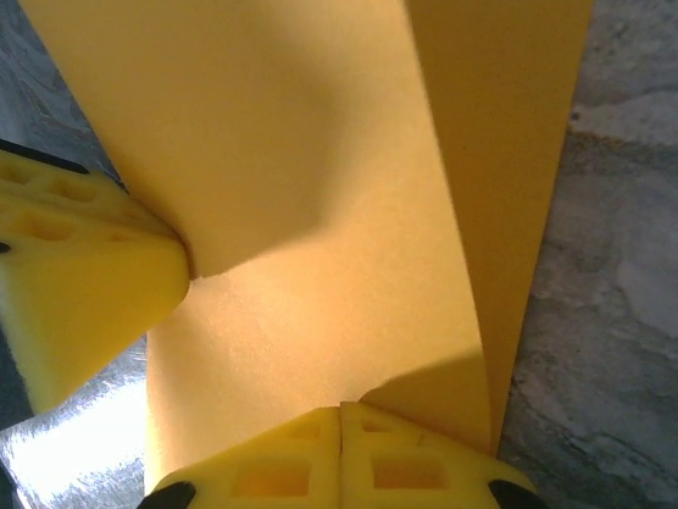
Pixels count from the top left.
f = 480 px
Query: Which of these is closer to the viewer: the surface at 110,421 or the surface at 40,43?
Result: The surface at 40,43
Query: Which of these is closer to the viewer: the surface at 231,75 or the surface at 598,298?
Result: The surface at 598,298
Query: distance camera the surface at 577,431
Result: Approximately 6.6 cm
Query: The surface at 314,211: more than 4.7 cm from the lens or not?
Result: Yep
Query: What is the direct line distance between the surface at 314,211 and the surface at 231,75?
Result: Approximately 2.9 cm
